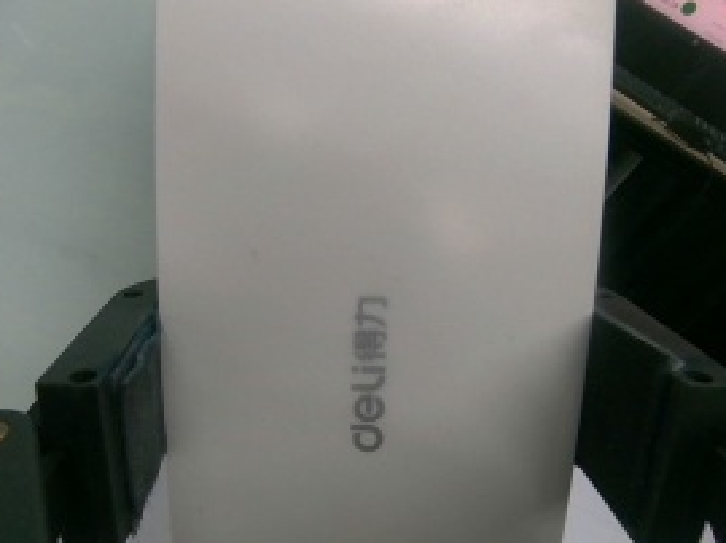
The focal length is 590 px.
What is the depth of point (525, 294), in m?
0.085
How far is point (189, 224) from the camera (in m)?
0.084
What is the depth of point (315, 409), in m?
0.087
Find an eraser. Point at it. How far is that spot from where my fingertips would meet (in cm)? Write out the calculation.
Where the fingertips would meet: at (359, 334), depth ~ 11.2 cm
Eraser: at (377, 248), depth ~ 8.4 cm
Forward = object depth - fingertip depth = 8.4 - 11.2 = -2.8 cm
Right of the fingertips ~ 0.0 cm
Down from the fingertips ~ -1.4 cm
Straight-line distance = sqrt(forward**2 + right**2 + down**2) = sqrt((-2.8)**2 + 0.0**2 + (-1.4)**2) = 3.1 cm
